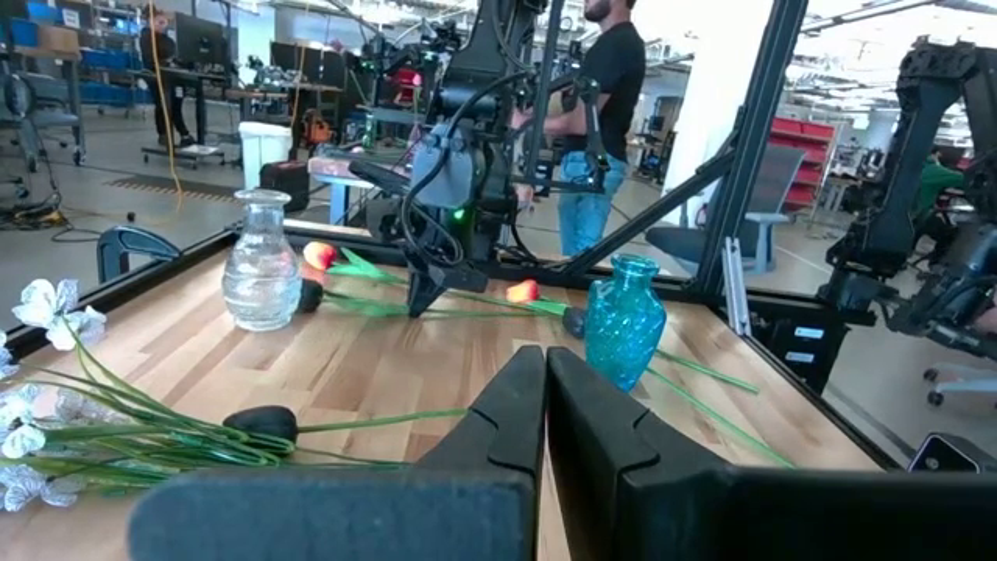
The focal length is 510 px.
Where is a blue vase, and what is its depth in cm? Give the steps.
Position in the image: (625, 318)
Edges: (586, 317), (663, 327)
Size in the image = √((663 - 586)² + (327 - 317)²) = 78 px
Physical size ≈ 7.0 cm
Distance = focal length × physical size / size in the image = 510 × 7.0 / 78 = 45.8 cm
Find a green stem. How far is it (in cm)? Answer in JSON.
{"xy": [379, 421], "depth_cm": 39.5}
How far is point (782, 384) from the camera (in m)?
0.568
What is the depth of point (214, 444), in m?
0.310
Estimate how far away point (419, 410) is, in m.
0.421
